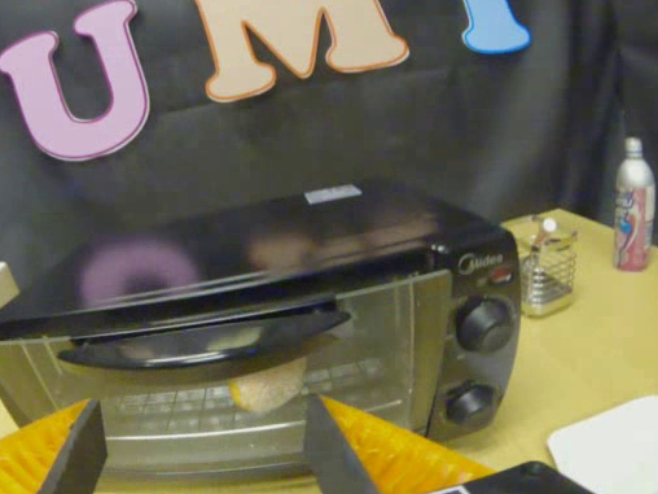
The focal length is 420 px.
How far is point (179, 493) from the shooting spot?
0.880ft

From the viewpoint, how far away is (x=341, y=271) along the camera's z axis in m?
0.22

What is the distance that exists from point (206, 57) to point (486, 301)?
0.61m

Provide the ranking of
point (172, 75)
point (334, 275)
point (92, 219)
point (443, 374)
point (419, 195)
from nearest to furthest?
1. point (334, 275)
2. point (443, 374)
3. point (419, 195)
4. point (172, 75)
5. point (92, 219)

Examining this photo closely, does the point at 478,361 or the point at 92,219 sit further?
the point at 92,219

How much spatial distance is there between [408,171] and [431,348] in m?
0.54

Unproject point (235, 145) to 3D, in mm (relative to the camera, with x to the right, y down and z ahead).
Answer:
(-150, -193, 674)

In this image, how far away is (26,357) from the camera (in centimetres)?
20.2

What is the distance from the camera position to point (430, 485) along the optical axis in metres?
0.09

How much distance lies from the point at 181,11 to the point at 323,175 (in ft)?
1.33

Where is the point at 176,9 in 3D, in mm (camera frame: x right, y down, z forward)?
(-223, -459, 571)

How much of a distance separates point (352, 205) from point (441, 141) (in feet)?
1.52

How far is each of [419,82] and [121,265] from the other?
0.61 m

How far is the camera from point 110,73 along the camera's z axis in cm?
59.9

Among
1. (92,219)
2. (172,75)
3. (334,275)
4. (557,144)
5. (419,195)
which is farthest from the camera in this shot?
(557,144)

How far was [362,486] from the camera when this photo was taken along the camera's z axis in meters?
0.09

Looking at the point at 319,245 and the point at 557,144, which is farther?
the point at 557,144

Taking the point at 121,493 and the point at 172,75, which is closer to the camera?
the point at 121,493

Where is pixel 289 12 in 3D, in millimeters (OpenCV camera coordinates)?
(-37, -438, 597)

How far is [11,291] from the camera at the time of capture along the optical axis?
0.50 metres

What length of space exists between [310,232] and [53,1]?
2.435 ft

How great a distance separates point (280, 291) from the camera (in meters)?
0.22

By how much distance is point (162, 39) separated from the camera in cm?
58.8
